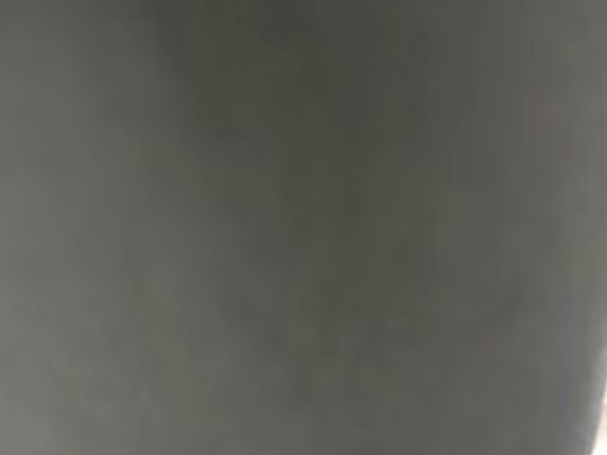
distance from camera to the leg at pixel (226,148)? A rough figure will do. 4 centimeters
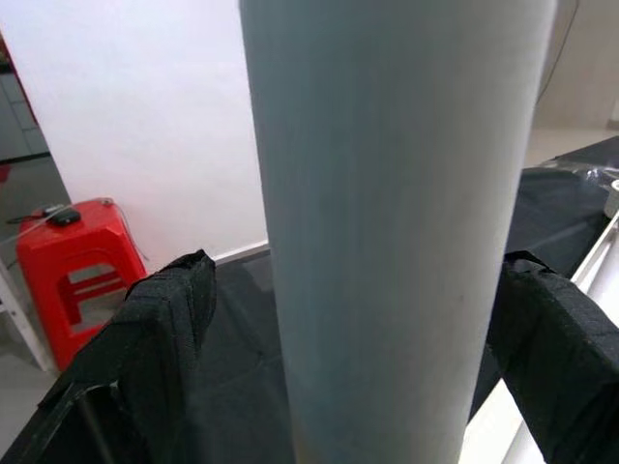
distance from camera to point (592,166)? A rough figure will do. 64 centimeters
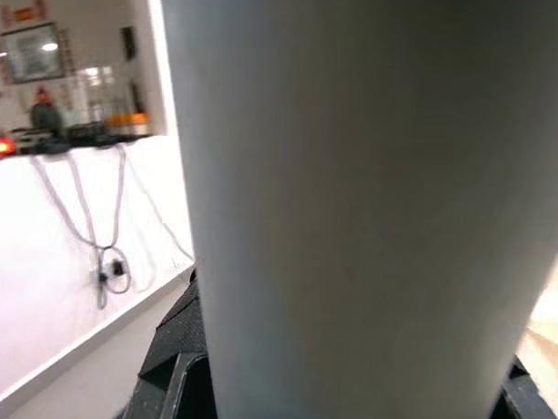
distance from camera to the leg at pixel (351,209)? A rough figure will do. 4 centimeters
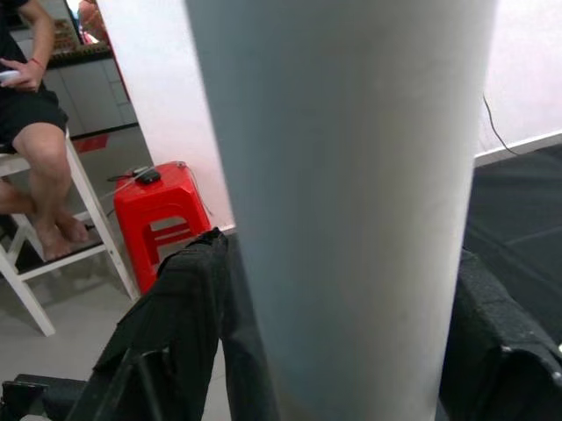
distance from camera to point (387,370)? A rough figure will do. 6 centimeters
